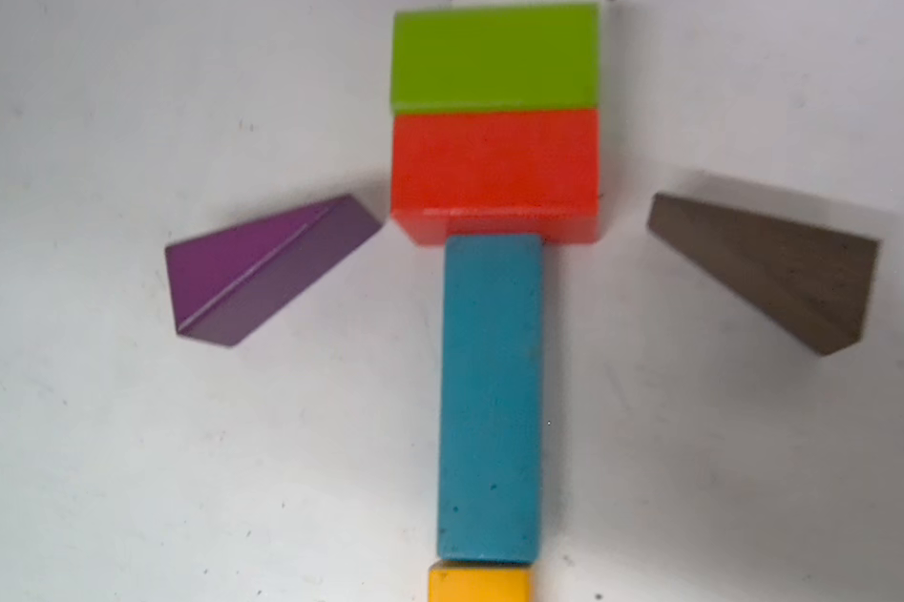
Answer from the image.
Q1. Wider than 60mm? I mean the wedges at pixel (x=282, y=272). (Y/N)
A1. N

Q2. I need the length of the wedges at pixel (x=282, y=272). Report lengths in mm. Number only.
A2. 59

